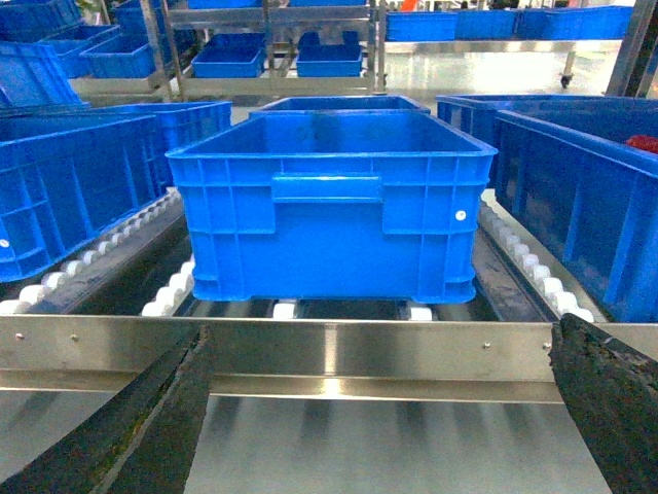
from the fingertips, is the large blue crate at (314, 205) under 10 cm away no
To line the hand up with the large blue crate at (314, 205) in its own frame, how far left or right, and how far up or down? left by 3.6 cm and down by 8.8 cm
